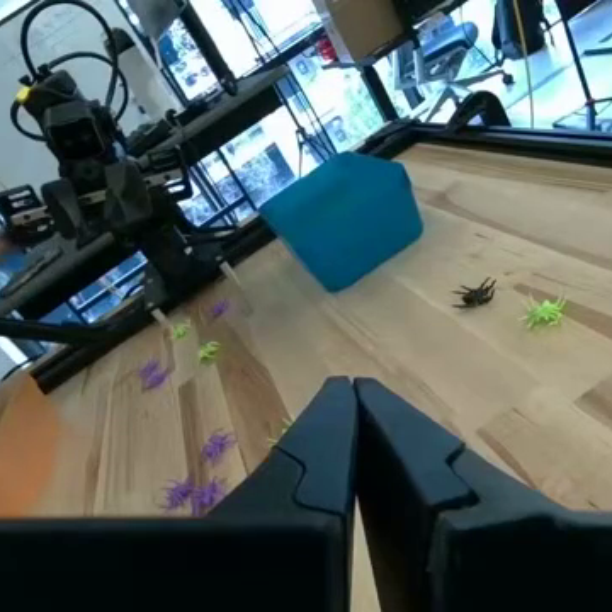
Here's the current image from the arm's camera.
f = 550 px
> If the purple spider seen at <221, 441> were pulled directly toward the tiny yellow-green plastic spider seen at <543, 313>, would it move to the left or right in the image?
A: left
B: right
B
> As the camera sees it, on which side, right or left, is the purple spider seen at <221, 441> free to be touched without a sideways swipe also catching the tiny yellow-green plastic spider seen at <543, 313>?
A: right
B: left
B
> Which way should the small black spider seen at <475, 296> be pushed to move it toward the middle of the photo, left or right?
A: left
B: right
A
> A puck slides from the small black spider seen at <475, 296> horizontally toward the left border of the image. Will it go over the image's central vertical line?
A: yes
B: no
A
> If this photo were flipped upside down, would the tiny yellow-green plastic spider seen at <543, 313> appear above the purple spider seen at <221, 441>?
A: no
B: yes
A
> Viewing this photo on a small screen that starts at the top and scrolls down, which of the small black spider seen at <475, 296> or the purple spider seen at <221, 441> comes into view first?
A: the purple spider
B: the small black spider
B
